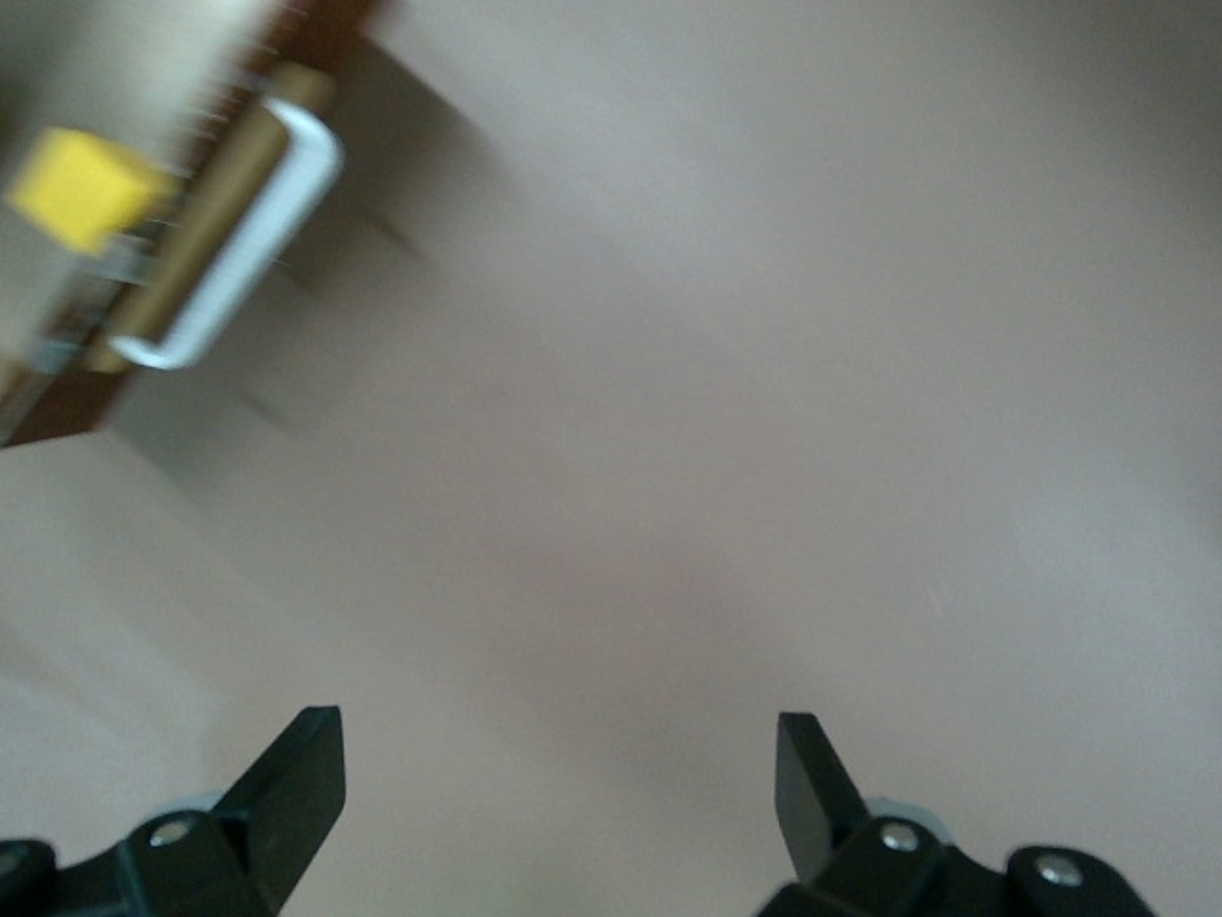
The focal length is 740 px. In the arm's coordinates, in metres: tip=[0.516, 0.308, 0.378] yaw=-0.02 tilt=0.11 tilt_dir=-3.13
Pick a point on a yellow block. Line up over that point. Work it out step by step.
Yellow block: pixel (83, 190)
Spot straight below the gripper: (652, 479)
Error right in the picture ≈ -0.285 m
Error up in the picture ≈ 0.175 m
Picture right, in the arm's axes = (cos(yaw), sin(yaw)) = (cos(-0.02), sin(-0.02)) = (1.000, -0.020)
Picture up, in the arm's axes = (-sin(yaw), cos(yaw)) = (0.020, 1.000)
Move = error right × picture right + error up × picture up = -0.285 × (1.000, -0.020) + 0.175 × (0.020, 1.000) = (-0.281, 0.181) m
Goal = tip + move = (0.516, 0.308) + (-0.281, 0.181) = (0.235, 0.489) m
Distance to move = √((-0.281)² + 0.181²) = 0.334 m
Lined up before moving (within 0.02 m)? 0.334 ≥ 0.02, so no
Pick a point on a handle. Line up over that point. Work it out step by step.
Handle: pixel (308, 170)
Spot straight below the gripper: (652, 479)
Error right in the picture ≈ -0.166 m
Error up in the picture ≈ 0.182 m
Picture right, in the arm's axes = (cos(yaw), sin(yaw)) = (cos(-0.02), sin(-0.02)) = (1.000, -0.020)
Picture up, in the arm's axes = (-sin(yaw), cos(yaw)) = (0.020, 1.000)
Move = error right × picture right + error up × picture up = -0.166 × (1.000, -0.020) + 0.182 × (0.020, 1.000) = (-0.162, 0.185) m
Goal = tip + move = (0.516, 0.308) + (-0.162, 0.185) = (0.354, 0.493) m
Distance to move = √((-0.162)² + 0.185²) = 0.246 m
Lined up before moving (within 0.02 m)? 0.246 ≥ 0.02, so no
